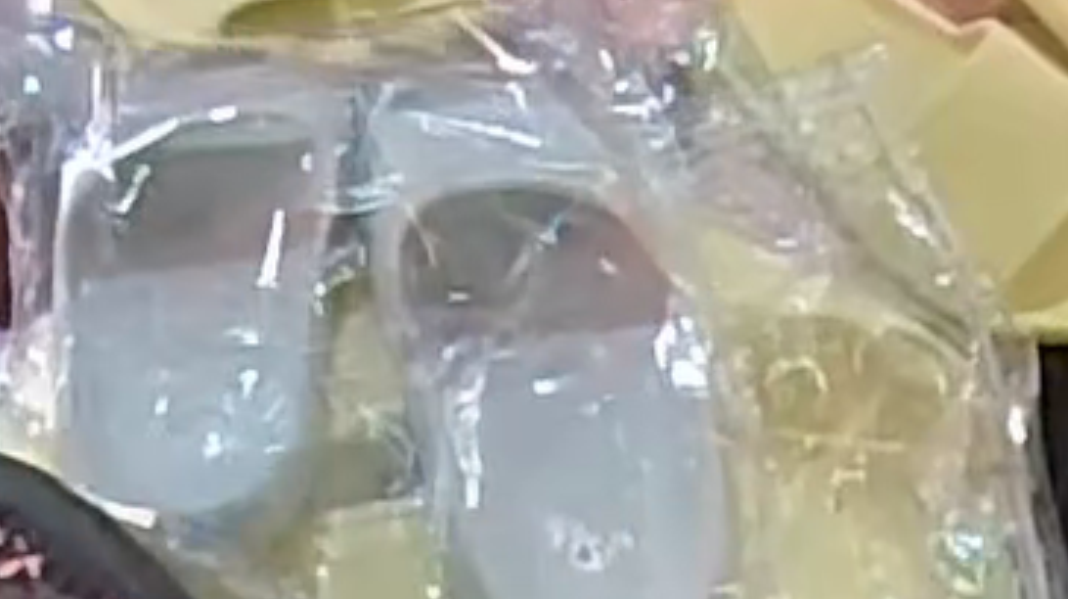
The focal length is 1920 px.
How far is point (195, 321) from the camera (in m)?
0.606
